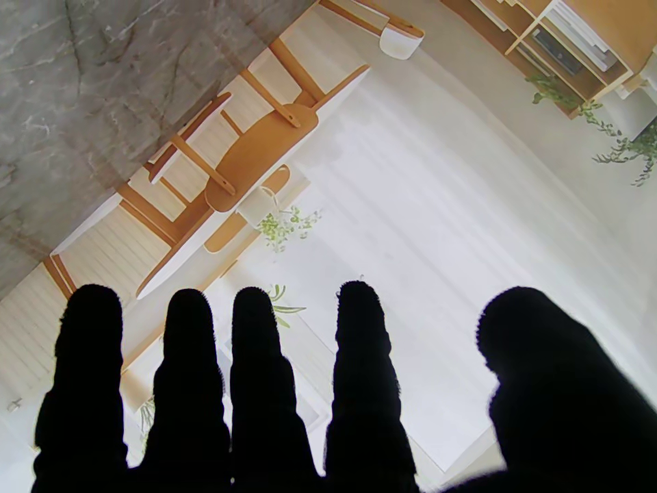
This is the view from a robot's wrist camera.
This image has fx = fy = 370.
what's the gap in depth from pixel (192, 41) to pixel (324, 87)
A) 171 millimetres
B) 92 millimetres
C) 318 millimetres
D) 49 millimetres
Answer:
A
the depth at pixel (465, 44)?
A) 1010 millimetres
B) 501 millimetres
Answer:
B
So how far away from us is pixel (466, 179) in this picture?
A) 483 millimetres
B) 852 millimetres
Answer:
A
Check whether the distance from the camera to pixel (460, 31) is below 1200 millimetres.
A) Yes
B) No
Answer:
A
